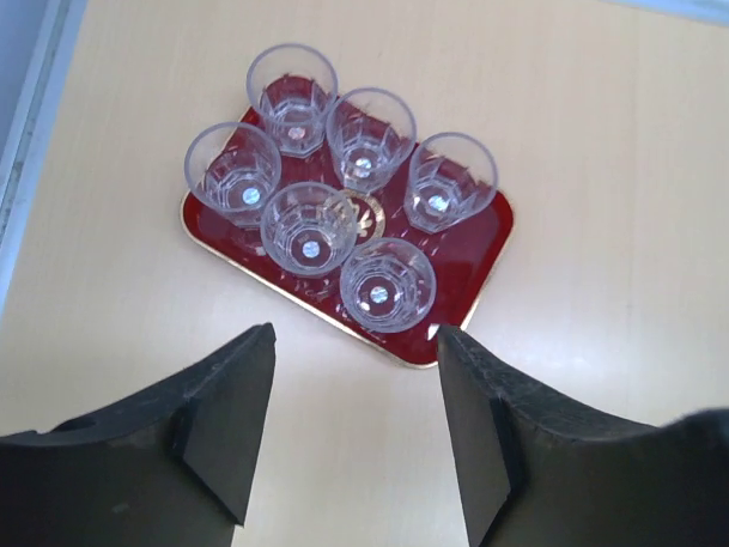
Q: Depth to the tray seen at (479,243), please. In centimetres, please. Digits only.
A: 39.4
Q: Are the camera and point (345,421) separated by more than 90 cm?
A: no
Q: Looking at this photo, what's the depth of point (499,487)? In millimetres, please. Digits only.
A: 79
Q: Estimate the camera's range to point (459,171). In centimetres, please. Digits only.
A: 38.0
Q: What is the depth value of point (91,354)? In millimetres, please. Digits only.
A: 354
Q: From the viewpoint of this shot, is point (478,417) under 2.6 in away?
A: no
